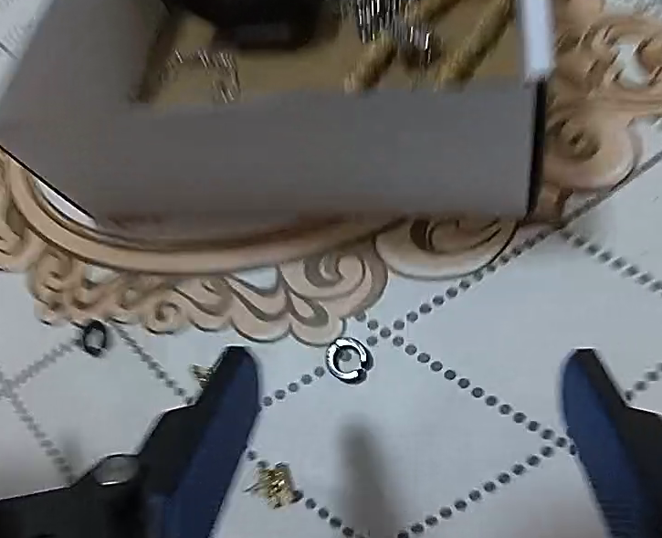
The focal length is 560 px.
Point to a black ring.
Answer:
[95, 339]

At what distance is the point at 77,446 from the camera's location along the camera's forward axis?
0.191 meters

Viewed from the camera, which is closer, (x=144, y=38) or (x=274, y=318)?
(x=274, y=318)

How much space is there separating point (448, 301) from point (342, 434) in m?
0.053

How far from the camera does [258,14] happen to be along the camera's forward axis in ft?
0.702

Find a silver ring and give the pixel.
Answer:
[348, 357]

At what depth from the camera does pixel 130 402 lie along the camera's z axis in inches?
7.52

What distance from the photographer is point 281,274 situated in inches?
7.54

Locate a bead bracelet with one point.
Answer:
(460, 31)

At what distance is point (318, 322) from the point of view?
0.182 metres

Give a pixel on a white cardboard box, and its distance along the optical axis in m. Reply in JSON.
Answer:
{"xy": [278, 141], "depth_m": 0.148}

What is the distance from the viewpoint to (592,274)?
0.532ft

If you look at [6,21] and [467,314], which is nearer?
[467,314]

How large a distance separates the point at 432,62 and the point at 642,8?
3.73 inches

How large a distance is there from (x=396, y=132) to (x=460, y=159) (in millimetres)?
20

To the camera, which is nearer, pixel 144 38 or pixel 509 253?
pixel 509 253

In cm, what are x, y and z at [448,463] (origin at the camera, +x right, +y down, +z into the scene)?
(3.3, 5.7, 15.6)

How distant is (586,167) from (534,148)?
2.01 inches

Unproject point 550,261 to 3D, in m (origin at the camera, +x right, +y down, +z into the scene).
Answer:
(0.068, -0.002, 0.167)

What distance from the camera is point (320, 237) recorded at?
19.2cm

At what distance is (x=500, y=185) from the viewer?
155mm
